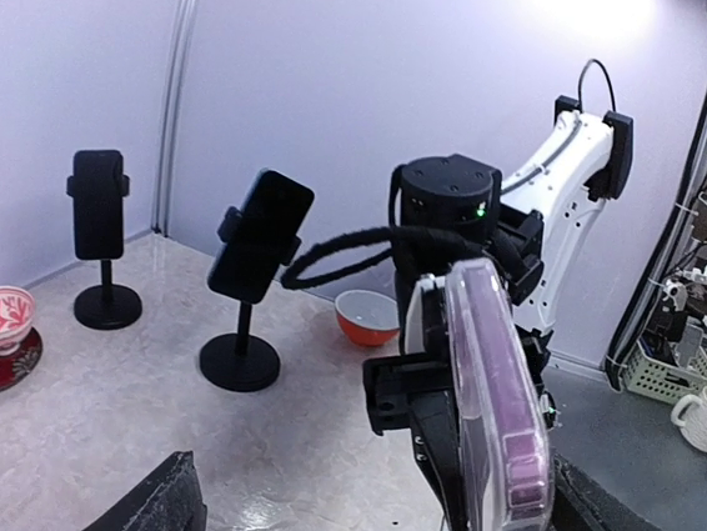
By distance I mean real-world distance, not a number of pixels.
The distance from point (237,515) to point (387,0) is 78.6 cm.
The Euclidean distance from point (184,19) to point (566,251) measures 83.5 cm.
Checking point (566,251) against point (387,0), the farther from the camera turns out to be point (387,0).
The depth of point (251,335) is 63.2 cm.
